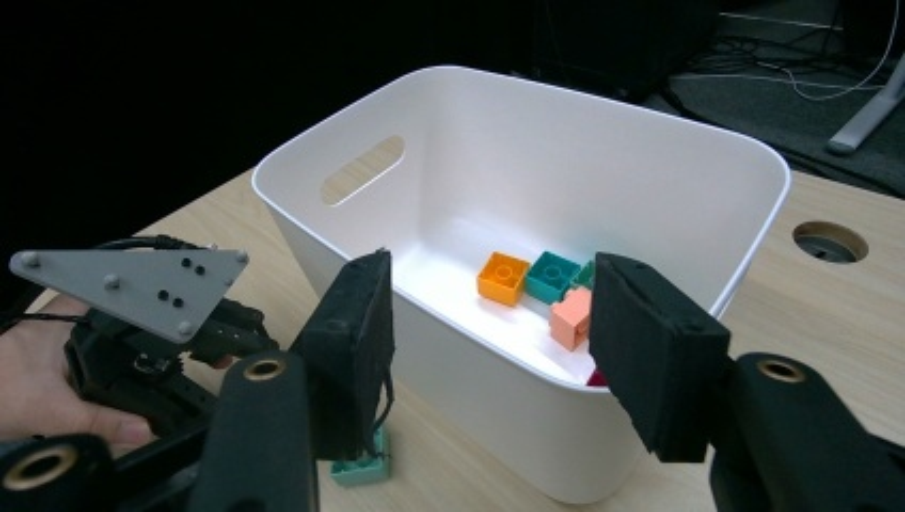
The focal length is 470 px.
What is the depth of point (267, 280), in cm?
42.6
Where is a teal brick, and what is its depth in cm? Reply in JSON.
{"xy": [549, 276], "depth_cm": 35.7}
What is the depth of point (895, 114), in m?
1.526
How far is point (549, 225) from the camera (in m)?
0.380
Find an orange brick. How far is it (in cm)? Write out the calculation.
Position in the image: (502, 278)
Opposite edges: (494, 302), (509, 256)
Span in the image = √((509 - 494)² + (302 - 256)²) = 48 px
Real span ≈ 3.9 cm
Depth = focal length × real span / span in the image = 470 × 3.9 / 48 = 38.2 cm
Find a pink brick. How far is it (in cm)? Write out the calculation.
Position in the image: (573, 316)
Opposite edges: (569, 291), (569, 350)
Span in the image = 350 - 291 = 59 px
Real span ≈ 4.1 cm
Depth = focal length × real span / span in the image = 470 × 4.1 / 59 = 32.7 cm
